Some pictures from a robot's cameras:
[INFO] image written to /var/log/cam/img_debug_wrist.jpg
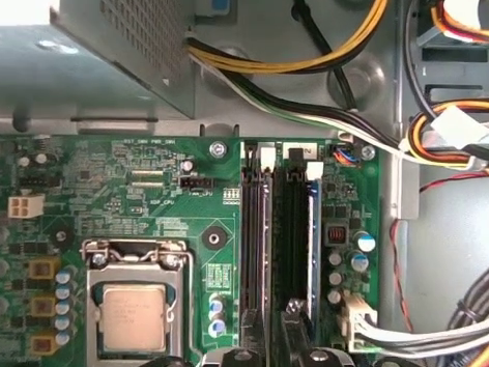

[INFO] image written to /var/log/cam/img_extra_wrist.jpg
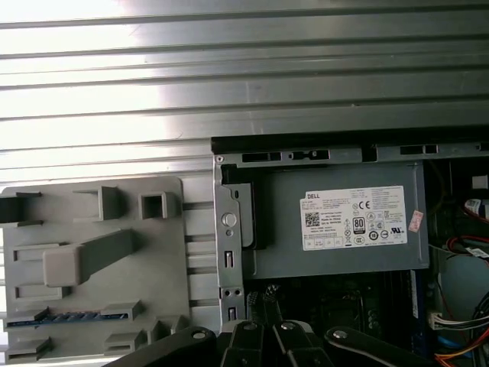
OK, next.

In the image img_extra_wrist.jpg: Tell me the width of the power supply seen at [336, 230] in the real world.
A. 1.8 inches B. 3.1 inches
B. 3.1 inches

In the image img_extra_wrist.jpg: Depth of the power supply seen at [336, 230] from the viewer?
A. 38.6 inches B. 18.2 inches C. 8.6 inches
C. 8.6 inches

